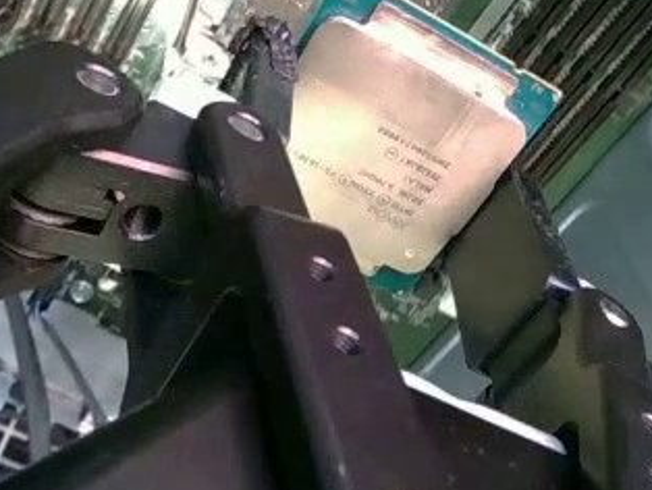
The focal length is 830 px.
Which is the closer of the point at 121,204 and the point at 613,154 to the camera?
the point at 121,204

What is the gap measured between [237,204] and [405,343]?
0.199 meters

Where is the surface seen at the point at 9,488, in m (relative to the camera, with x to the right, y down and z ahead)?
(-0.024, 0.018, 0.062)

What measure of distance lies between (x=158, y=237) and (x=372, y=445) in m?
0.050

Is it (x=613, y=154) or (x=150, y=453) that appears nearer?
(x=150, y=453)

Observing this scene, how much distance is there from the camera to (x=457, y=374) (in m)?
0.272

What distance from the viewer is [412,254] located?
163 mm

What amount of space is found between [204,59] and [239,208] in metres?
0.141

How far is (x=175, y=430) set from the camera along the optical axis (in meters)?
0.072

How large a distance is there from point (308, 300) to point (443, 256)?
0.085 meters

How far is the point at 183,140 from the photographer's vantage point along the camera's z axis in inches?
4.51

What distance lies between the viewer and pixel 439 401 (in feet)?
0.303

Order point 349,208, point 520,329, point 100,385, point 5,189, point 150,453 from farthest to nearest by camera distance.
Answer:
1. point 100,385
2. point 349,208
3. point 520,329
4. point 5,189
5. point 150,453

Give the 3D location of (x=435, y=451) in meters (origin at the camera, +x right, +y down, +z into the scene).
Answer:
(0.010, 0.018, 0.075)

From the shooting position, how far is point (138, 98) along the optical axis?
110 mm

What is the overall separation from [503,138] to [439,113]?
13 mm

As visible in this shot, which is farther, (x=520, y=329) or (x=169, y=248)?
(x=520, y=329)

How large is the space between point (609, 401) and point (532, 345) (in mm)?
30

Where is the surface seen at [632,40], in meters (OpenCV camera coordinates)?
(0.084, -0.056, 0.222)

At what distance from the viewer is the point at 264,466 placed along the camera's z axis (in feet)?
0.241

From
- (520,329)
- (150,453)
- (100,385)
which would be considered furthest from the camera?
(100,385)

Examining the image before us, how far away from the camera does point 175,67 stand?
9.07 inches

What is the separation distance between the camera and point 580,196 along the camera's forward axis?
24.9 centimetres
